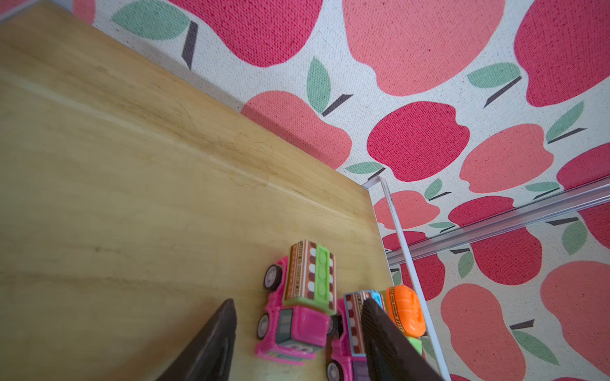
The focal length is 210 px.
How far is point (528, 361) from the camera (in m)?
0.432
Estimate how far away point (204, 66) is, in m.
0.238
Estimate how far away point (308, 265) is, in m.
0.105
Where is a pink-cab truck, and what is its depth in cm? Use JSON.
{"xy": [293, 330], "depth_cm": 9.2}
